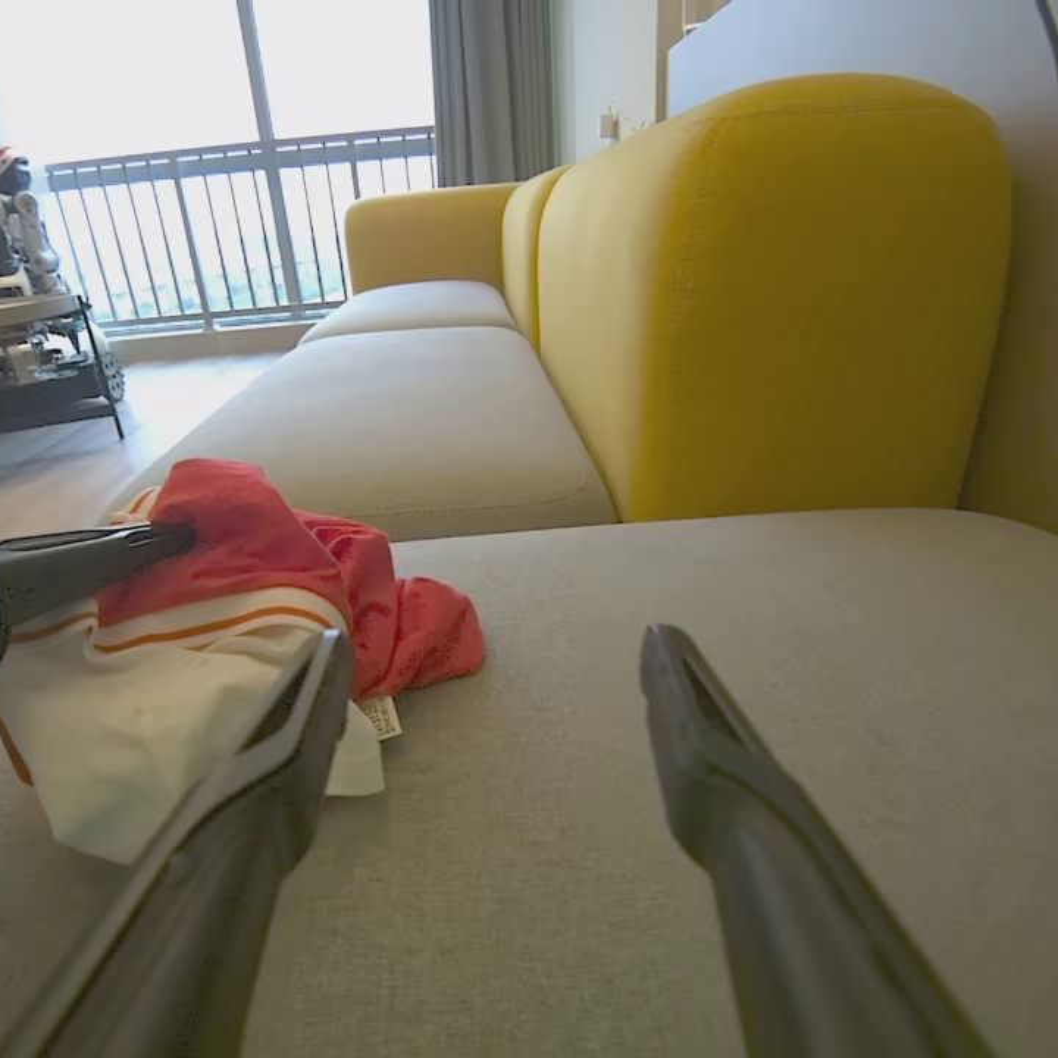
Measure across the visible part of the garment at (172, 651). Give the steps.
Real size ≈ 17.4 cm
Edges: (6, 743), (383, 535)
Size in pixels = √((383 − 6)² + (743 − 535)²) = 431 px
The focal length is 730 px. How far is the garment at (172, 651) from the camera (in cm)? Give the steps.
Depth = focal length × real size ÷ size in pixels = 730 × 17.4 ÷ 431 = 29.5 cm
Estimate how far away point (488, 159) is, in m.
3.403
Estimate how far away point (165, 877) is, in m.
0.069
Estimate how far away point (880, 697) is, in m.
0.332
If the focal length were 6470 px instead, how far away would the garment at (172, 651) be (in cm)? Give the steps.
Depth = focal length × real size ÷ size in pixels = 6470 × 17.4 ÷ 431 = 261.2 cm
